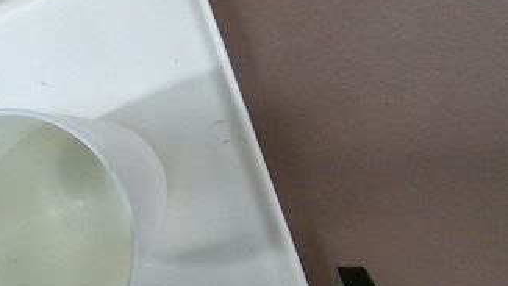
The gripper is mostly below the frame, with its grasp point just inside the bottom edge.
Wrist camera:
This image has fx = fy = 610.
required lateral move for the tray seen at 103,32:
Left.
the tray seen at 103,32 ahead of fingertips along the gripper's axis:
10.2 centimeters.
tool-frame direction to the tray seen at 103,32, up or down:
Up.
